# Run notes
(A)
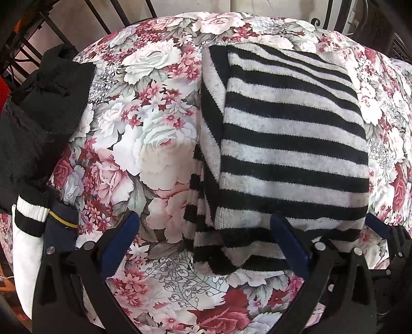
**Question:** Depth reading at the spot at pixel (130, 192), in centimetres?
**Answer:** 17.1

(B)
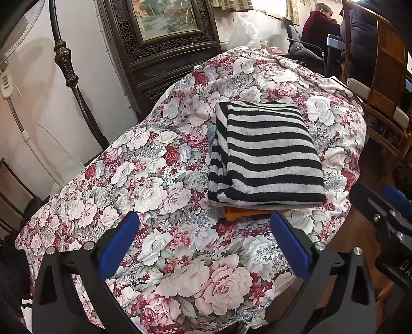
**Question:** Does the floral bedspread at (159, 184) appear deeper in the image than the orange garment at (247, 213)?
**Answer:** yes

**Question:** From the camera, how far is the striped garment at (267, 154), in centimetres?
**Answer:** 26.7

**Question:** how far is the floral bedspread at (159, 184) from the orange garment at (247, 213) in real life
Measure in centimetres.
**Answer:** 27.6

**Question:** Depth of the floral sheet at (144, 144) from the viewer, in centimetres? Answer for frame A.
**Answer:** 18.0

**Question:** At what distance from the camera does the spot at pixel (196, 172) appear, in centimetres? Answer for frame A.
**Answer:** 16.3

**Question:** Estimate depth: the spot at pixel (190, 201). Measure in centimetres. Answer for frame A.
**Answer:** 15.8

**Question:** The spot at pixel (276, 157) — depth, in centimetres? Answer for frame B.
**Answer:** 26.1

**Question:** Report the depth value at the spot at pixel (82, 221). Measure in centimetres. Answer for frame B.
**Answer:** 39.7

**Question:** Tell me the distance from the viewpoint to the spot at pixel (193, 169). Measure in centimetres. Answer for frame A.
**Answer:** 17.0

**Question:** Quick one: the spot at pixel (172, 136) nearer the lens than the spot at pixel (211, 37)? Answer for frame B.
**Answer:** yes

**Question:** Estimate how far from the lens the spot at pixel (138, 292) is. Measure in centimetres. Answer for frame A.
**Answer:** 13.4

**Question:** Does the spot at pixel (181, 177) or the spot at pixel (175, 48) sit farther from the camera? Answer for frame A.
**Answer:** spot at pixel (175, 48)

